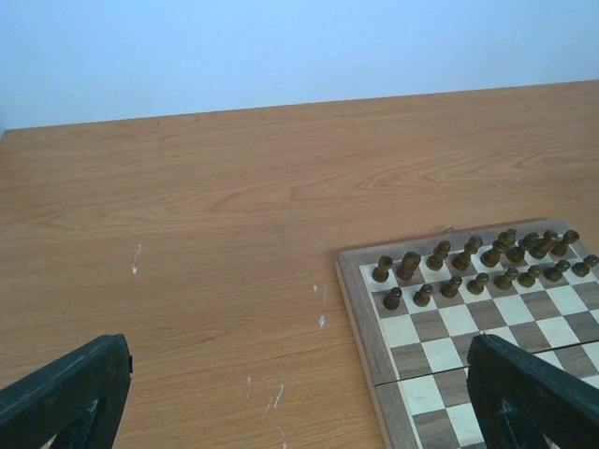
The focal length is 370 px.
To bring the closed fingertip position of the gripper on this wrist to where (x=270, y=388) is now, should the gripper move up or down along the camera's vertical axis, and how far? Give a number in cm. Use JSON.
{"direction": "down", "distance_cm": 11.8}

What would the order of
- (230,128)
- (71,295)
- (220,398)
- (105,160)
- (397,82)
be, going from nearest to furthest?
1. (220,398)
2. (71,295)
3. (105,160)
4. (230,128)
5. (397,82)

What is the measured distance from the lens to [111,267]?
0.417m

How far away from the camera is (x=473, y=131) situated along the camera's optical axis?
57.9cm

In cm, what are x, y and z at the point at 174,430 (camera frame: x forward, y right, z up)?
(32.0, -10.7, -18.1)

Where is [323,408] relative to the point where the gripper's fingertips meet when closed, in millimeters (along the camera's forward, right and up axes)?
(238, 24, -132)

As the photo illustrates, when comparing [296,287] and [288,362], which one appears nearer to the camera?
[288,362]

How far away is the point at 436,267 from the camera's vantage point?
1.288 feet

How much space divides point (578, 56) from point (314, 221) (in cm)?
58.2

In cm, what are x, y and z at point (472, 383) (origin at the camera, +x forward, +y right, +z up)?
(9.2, 4.5, -4.0)

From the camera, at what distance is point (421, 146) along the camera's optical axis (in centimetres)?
55.4

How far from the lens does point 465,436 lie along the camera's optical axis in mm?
299

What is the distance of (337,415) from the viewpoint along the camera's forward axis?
0.330 meters

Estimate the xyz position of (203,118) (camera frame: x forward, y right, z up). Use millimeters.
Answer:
(586, -148, 173)

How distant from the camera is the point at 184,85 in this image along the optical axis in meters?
0.553

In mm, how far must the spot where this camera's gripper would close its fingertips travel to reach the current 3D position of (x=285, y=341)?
288

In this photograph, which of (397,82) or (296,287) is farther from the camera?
(397,82)

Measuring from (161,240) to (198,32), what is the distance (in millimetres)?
288

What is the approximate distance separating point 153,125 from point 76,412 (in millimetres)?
564

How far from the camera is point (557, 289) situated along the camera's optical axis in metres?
0.383

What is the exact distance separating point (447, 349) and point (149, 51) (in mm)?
524

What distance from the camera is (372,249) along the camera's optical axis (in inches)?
16.18

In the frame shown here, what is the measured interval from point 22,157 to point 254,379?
1.531 ft

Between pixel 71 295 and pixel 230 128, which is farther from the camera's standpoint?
pixel 230 128

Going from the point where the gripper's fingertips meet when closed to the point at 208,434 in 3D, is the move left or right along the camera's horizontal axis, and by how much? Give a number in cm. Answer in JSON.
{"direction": "left", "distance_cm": 7.8}

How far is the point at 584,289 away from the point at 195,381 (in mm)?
411

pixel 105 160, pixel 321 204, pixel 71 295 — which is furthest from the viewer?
pixel 105 160
